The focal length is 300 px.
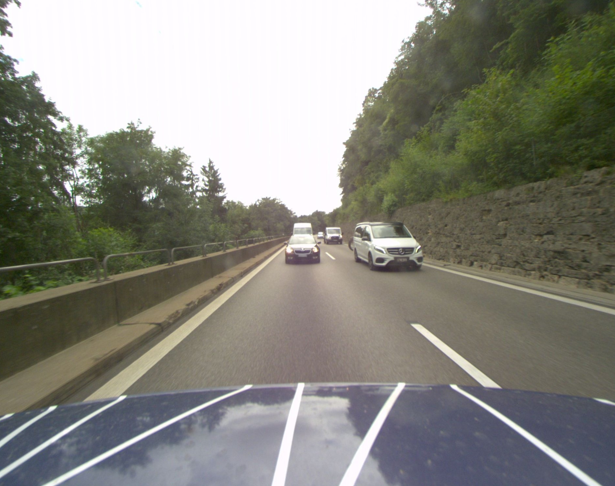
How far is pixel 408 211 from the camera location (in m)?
19.8

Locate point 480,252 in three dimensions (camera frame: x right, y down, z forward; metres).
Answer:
(6.26, 0.34, 10.93)

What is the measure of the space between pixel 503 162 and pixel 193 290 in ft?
35.5

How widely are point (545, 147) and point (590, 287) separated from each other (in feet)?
14.9

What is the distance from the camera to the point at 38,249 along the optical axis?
9160 millimetres

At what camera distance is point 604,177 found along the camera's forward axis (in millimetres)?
6949

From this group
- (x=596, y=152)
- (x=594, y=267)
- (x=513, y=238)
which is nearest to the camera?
(x=594, y=267)

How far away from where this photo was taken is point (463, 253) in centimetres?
1193

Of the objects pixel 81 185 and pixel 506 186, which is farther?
pixel 81 185

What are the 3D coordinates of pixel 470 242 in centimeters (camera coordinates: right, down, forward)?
(633, -2, 1169)

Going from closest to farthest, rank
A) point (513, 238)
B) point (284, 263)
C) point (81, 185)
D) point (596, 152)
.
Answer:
point (596, 152) < point (513, 238) < point (284, 263) < point (81, 185)

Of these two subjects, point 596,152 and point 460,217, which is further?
point 460,217

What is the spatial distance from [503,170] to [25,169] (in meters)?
15.8

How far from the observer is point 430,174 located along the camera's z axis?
17.0 m

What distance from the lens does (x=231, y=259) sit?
1250 centimetres

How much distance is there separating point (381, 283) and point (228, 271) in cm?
597

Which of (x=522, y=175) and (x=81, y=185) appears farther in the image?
(x=81, y=185)

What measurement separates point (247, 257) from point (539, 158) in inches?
502

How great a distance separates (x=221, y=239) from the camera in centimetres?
3036

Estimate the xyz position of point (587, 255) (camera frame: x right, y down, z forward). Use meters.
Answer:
(6.36, 0.28, 6.91)

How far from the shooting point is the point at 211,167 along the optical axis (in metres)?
47.3

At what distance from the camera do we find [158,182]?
22226 mm

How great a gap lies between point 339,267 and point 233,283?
5452 millimetres
